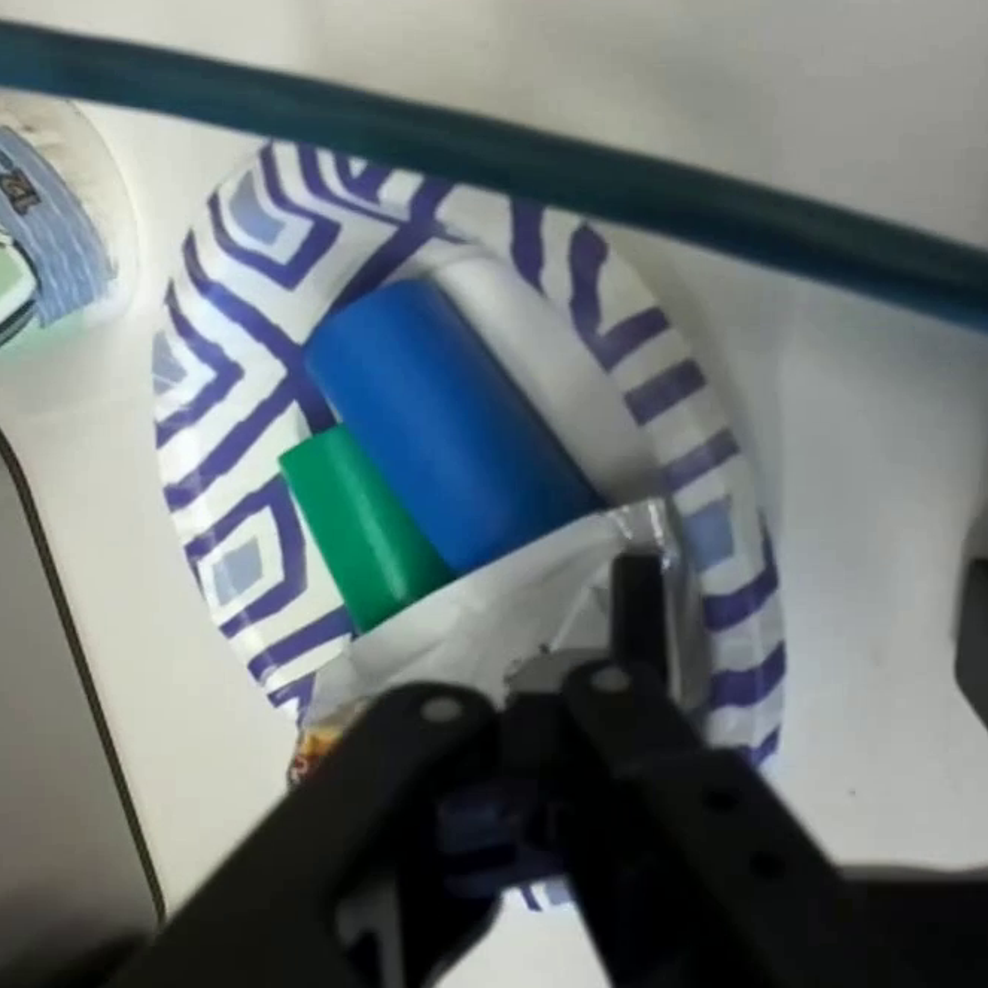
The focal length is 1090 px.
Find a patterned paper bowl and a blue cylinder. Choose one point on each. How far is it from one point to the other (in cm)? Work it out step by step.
Patterned paper bowl: at (324, 227), depth: about 19.0 cm
Blue cylinder: at (456, 440), depth: about 19.5 cm
Offset in the image plane: about 4.3 cm
Depth offset = 19.5 - 19.0 = 0.5 cm
Straight-line distance = sqrt(offset in the image plane^2 + depth offset^2) = sqrt(4.3^2 + 0.5^2) = 4.3 cm
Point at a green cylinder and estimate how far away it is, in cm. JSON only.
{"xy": [389, 570], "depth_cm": 22.1}
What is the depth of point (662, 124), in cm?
17.3
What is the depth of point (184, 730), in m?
0.371
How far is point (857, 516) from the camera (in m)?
0.177
